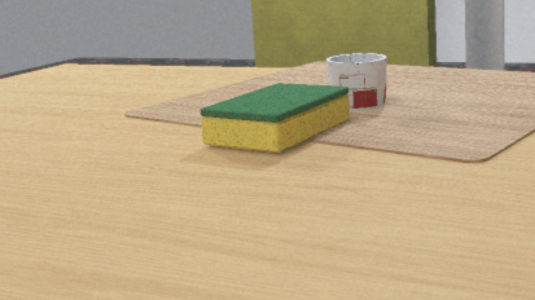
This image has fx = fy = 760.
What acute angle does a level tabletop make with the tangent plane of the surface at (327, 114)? 90 degrees.
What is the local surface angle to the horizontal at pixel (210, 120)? 88 degrees.
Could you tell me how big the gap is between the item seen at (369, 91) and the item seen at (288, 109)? 2.7 centimetres.
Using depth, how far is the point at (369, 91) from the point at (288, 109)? 13.1 centimetres.
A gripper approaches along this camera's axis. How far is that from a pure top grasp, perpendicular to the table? 75 degrees.
